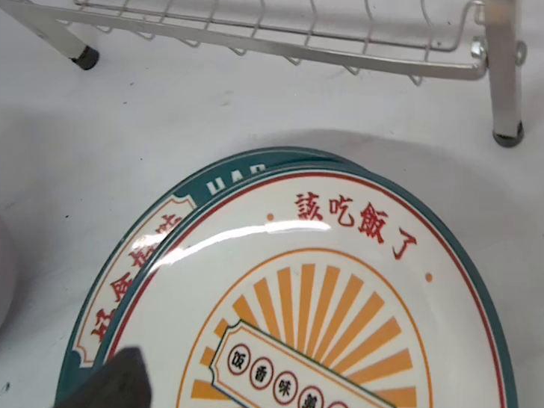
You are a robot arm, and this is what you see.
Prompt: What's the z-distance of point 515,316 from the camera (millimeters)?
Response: 232

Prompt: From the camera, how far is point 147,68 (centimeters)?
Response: 37.6

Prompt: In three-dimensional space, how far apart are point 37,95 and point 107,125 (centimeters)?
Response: 7.5

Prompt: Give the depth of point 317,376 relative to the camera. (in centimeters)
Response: 24.5

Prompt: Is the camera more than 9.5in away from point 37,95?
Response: yes

